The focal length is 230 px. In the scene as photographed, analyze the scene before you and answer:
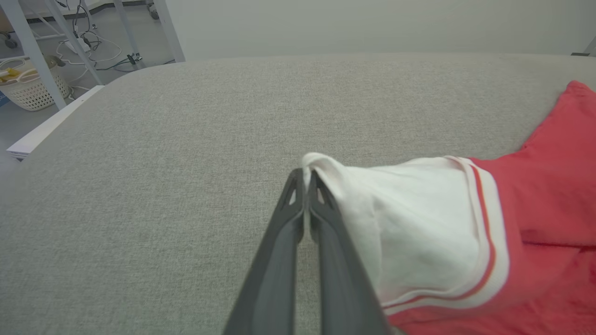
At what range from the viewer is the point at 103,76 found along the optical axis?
1190 millimetres

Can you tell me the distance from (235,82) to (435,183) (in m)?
0.276

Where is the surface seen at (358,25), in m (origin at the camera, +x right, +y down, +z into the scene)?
(0.157, -0.345, 0.576)

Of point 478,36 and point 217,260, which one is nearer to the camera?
point 217,260

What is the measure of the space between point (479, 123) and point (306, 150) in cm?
18.7

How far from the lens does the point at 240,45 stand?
0.611m

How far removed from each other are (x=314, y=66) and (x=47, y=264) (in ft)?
1.167

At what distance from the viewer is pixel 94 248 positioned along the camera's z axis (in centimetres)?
15.7

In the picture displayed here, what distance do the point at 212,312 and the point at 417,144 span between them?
0.694ft

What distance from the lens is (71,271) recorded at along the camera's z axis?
0.482 ft

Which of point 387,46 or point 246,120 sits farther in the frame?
point 387,46

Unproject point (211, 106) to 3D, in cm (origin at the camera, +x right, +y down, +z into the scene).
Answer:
(-10.2, -6.4, 26.8)

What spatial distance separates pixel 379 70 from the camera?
0.326m

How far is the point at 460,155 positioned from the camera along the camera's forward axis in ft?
0.665

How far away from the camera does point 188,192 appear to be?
18.5 centimetres

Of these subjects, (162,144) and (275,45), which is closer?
(162,144)

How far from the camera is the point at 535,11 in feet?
1.773

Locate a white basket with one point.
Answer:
[28,93]
